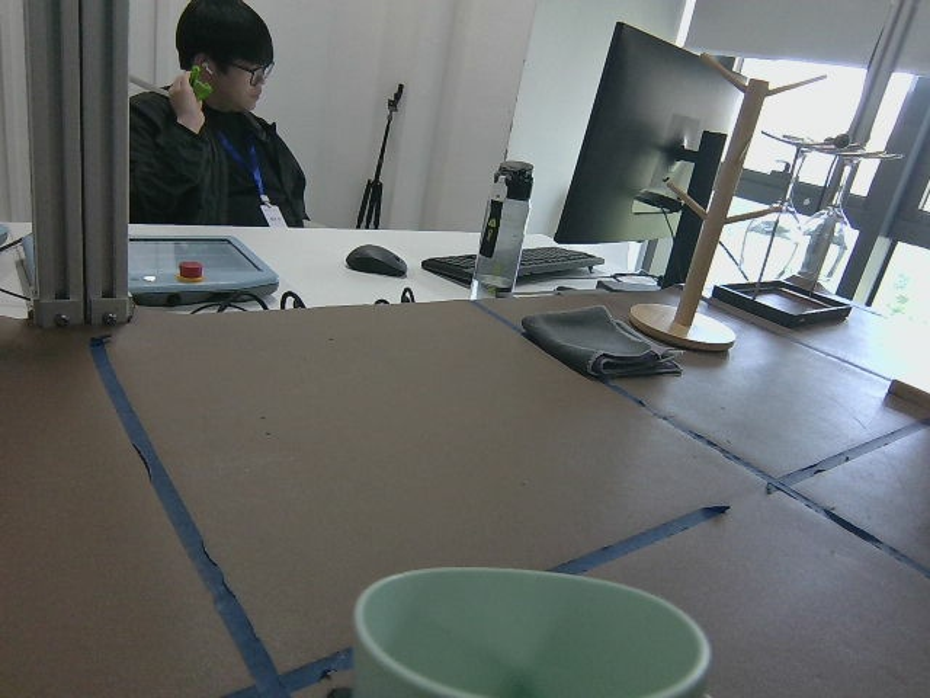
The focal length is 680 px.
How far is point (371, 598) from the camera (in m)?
0.16
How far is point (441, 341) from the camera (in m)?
0.66
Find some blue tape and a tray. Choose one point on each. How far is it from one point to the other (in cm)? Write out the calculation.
Blue tape: pixel (256, 658), depth: about 28.0 cm
Tray: pixel (786, 304), depth: about 102.5 cm
Difference in the image plane: about 60.8 cm
Depth difference = 102.5 - 28.0 = 74.5 cm
Total distance = sqrt(difference in the image plane^2 + depth difference^2) = sqrt(60.8^2 + 74.5^2) = 96.2 cm
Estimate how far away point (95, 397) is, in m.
0.45
